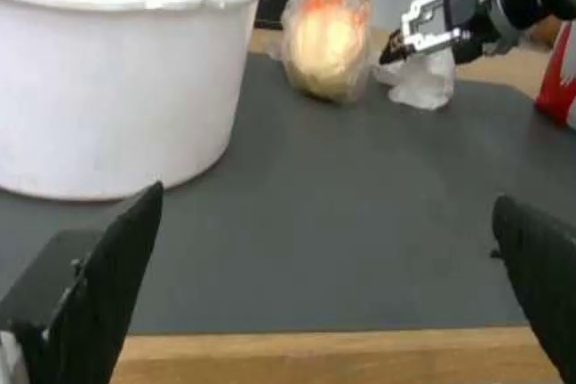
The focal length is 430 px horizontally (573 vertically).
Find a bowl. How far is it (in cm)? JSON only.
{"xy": [70, 67], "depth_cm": 18.7}
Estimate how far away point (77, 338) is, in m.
0.084
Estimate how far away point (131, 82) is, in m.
0.202
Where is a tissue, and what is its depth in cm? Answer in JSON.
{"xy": [422, 78], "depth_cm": 43.6}
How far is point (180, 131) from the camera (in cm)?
23.4
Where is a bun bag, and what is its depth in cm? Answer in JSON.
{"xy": [329, 38], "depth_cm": 38.9}
